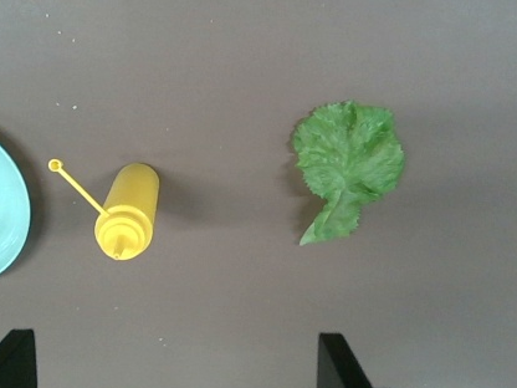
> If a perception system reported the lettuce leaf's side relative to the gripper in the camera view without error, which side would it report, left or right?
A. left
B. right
B.
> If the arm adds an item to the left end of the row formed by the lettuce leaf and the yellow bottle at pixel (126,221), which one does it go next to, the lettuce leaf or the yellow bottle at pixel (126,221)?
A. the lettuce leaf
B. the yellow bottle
B.
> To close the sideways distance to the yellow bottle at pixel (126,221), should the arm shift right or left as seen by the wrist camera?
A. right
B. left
B.
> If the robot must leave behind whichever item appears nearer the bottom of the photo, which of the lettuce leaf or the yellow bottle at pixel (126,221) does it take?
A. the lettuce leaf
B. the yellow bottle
A.
